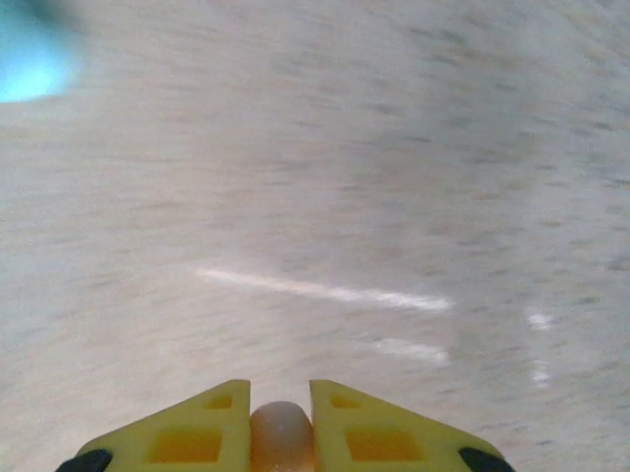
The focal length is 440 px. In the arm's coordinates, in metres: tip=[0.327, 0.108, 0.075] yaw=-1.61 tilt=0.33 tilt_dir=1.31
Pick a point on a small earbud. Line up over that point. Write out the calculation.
Small earbud: pixel (281, 447)
Going straight down, the gripper lands at: (282, 402)
Gap right in the picture ≈ 0.004 m
Gap up in the picture ≈ 0.001 m
Picture right, in the arm's axes = (cos(yaw), sin(yaw)) = (cos(-1.61), sin(-1.61)) = (-0.039, -0.999)
Picture up, in the arm's axes = (-sin(yaw), cos(yaw)) = (0.999, -0.039)
Move = gap right × picture right + gap up × picture up = 0.004 × (-0.039, -0.999) + 0.001 × (0.999, -0.039) = (0.001, -0.004) m
New position = tip + move = (0.327, 0.108) + (0.001, -0.004) = (0.328, 0.104) m
Distance to move = √(0.001² + (-0.004)²) = 0.004 m
Lined up already (within 0.02 m)? 0.004 < 0.02, so yes
